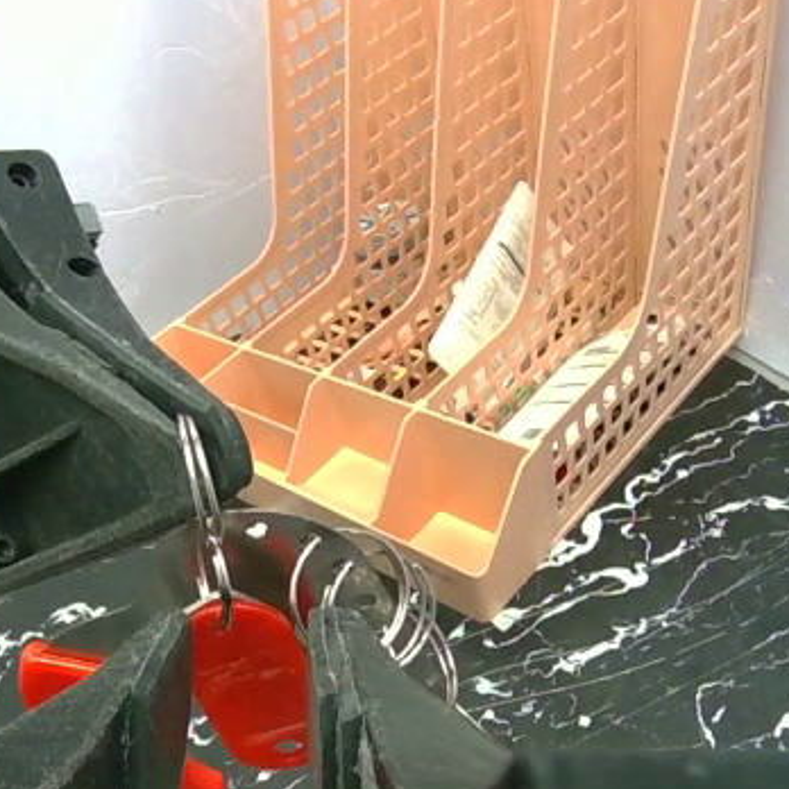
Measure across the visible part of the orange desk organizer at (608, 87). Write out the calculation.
Actual span ≈ 36.2 cm
Opposite edges: (275, 180), (739, 329)
Span in the image = √((739 − 275)² + (329 − 180)²) = 487 px
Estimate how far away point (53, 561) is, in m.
0.18
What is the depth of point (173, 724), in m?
0.12
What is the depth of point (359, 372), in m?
0.61
